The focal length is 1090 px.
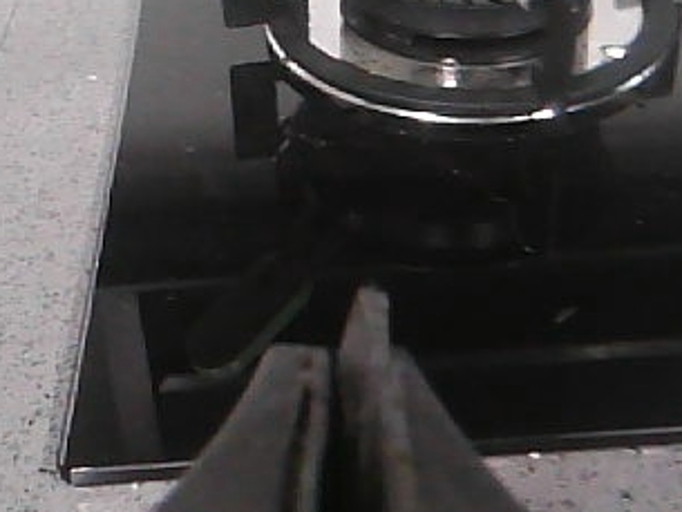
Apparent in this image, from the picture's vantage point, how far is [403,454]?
96 millimetres

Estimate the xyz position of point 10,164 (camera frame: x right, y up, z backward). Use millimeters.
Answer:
(-125, 35, -416)

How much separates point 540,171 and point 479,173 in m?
0.022

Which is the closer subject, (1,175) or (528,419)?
(528,419)

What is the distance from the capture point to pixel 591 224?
1.219 feet

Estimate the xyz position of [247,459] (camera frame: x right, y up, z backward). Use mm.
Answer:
(-8, -18, -97)

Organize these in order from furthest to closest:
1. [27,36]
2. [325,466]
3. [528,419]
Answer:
[27,36] > [528,419] > [325,466]

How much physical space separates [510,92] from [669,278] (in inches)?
4.11

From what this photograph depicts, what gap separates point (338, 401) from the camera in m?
0.121

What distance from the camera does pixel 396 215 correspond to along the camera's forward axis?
38.0 cm

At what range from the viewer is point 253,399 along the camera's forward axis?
112 mm

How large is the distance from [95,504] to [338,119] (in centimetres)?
18.8

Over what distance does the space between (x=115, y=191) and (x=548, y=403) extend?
177mm

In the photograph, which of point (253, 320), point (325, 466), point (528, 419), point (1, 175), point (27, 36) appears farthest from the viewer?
point (27, 36)

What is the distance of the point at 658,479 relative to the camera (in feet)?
0.969

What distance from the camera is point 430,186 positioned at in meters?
0.391

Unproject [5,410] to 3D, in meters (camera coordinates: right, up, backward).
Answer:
(-0.096, -0.044, -0.321)

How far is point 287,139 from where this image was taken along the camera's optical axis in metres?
0.418

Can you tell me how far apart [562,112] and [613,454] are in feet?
0.528

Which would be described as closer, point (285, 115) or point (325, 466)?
point (325, 466)

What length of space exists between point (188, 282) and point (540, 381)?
0.116m

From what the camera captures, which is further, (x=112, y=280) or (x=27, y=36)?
(x=27, y=36)

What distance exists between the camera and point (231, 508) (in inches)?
3.44
